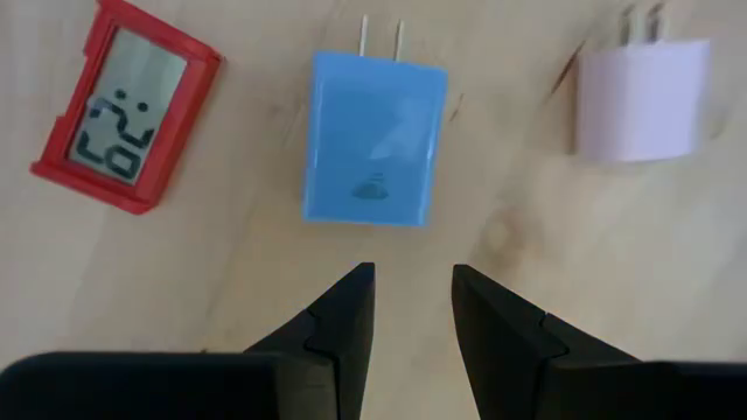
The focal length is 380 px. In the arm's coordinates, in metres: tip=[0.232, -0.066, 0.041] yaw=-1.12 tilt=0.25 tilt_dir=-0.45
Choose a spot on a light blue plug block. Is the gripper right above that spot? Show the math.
Light blue plug block: at (379, 95)
Spot straight below the gripper: (376, 234)
Gap right in the picture ≈ -0.005 m
Gap up in the picture ≈ 0.055 m
Picture right, in the arm's axes = (cos(yaw), sin(yaw)) = (cos(-1.12), sin(-1.12)) = (0.436, -0.900)
Picture up, in the arm's axes = (-sin(yaw), cos(yaw)) = (0.900, 0.436)
Move = gap right × picture right + gap up × picture up = -0.005 × (0.436, -0.900) + 0.055 × (0.900, 0.436) = (0.047, 0.028) m
New position = tip + move = (0.232, -0.066) + (0.047, 0.028) = (0.279, -0.038) m
Length of the move = √(0.047² + 0.028²) = 0.055 m
Lined up (within 0.02 m)? 0.055 ≥ 0.02, so no
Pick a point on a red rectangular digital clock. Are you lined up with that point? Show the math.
Red rectangular digital clock: at (120, 132)
Spot straight below the gripper: (376, 234)
Gap right in the picture ≈ -0.089 m
Gap up in the picture ≈ 0.043 m
Picture right, in the arm's axes = (cos(yaw), sin(yaw)) = (cos(-1.12), sin(-1.12)) = (0.436, -0.900)
Picture up, in the arm's axes = (-sin(yaw), cos(yaw)) = (0.900, 0.436)
Move = gap right × picture right + gap up × picture up = -0.089 × (0.436, -0.900) + 0.043 × (0.900, 0.436) = (0.000, 0.099) m
New position = tip + move = (0.232, -0.066) + (0.000, 0.099) = (0.232, 0.033) m
Length of the move = √(0.000² + 0.099²) = 0.099 m
Lined up (within 0.02 m)? 0.099 ≥ 0.02, so no
